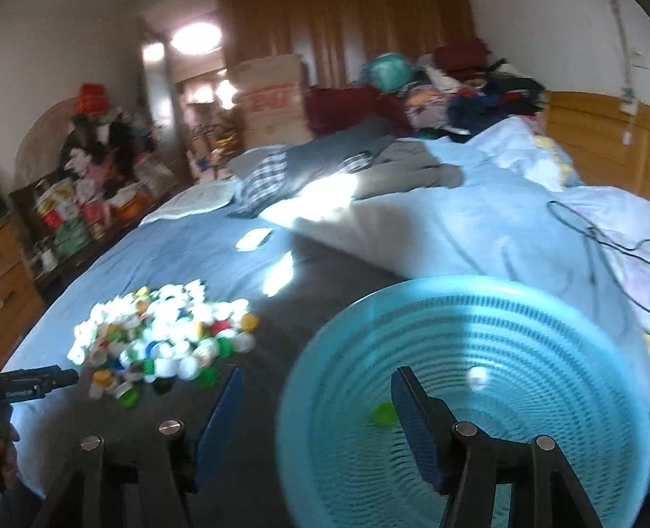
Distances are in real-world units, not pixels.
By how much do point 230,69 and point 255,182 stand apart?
1.372 meters

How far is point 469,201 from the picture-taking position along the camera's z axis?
0.598 m

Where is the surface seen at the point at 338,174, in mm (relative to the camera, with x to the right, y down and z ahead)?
(42, -277, 868)

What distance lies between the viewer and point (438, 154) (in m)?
1.078

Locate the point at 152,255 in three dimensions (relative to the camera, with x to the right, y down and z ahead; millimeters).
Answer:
(-496, -35, 734)

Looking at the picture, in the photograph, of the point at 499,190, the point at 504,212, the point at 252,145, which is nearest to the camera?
the point at 504,212

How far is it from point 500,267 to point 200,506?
524 mm

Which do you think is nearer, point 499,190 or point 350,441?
point 350,441

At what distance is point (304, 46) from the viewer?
67.79 inches

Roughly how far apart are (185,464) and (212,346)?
353 mm

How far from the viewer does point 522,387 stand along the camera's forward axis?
0.922ft

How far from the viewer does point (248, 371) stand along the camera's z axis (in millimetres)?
360

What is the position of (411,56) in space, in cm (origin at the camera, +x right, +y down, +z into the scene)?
(63.1, -150.9, 163.2)

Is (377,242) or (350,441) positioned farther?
(377,242)

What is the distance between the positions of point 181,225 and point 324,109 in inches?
44.55

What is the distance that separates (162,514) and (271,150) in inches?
46.93

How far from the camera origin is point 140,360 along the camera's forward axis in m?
0.348

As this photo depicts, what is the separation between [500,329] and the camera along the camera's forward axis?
0.313 m

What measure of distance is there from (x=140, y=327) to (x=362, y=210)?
1.840ft

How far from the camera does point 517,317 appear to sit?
0.300 metres

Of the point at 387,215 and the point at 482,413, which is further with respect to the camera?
the point at 387,215

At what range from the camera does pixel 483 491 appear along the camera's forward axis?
0.144 ft

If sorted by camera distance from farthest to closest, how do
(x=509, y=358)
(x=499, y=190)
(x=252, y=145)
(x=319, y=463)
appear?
1. (x=252, y=145)
2. (x=499, y=190)
3. (x=509, y=358)
4. (x=319, y=463)
